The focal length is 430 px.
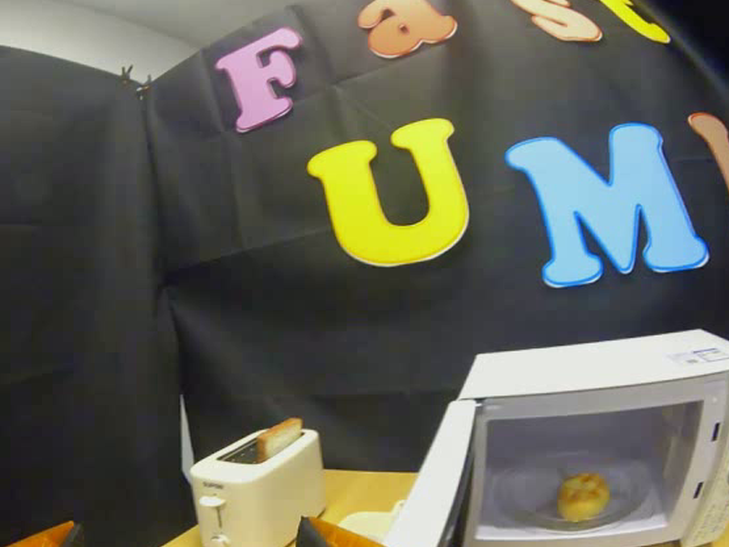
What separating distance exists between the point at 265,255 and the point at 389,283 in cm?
27.2

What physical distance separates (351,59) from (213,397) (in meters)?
0.95

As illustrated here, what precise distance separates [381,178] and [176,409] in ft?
2.40

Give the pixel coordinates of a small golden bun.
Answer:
[583,495]

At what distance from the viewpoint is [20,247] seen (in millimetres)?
622

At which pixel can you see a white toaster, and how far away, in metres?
(255, 493), 0.413 metres

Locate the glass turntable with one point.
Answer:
[527,493]

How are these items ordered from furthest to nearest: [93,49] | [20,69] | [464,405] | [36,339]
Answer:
[93,49] → [20,69] → [36,339] → [464,405]

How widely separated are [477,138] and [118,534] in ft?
3.81

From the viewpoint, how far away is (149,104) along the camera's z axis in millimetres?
1056

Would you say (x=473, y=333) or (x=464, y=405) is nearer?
(x=464, y=405)

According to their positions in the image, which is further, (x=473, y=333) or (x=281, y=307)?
(x=281, y=307)

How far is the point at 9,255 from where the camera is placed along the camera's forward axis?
0.60 meters

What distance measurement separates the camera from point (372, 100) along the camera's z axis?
853mm

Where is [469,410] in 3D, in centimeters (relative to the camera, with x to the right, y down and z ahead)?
(10.7, 13.7, 38.3)

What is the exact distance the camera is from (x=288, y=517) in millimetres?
460

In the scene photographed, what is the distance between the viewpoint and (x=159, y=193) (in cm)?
100.6

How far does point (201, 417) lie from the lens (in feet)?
2.94

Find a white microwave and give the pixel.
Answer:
(619, 375)

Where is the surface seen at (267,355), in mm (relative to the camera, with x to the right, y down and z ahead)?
(-201, 196, 868)

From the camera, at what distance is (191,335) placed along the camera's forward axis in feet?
3.04
